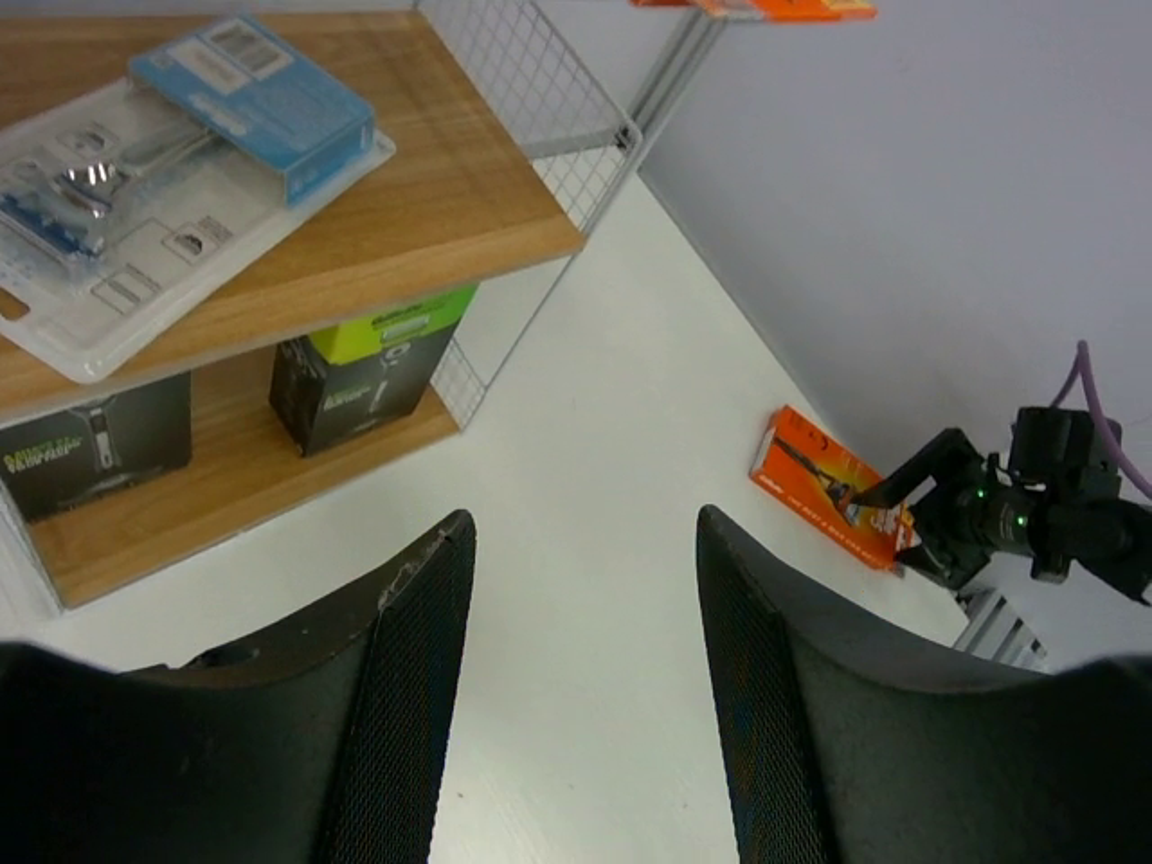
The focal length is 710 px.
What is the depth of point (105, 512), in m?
0.446
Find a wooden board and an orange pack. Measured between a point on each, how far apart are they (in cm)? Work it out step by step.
Wooden board: at (245, 476), depth: about 49.5 cm
Orange pack: at (805, 468), depth: about 73.4 cm
Difference across the image: about 46.9 cm
Depth difference = 73.4 - 49.5 = 23.9 cm
Total distance = sqrt(difference across the image^2 + depth difference^2) = sqrt(46.9^2 + 23.9^2) = 52.6 cm
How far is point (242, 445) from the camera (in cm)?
50.2
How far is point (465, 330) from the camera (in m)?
0.652
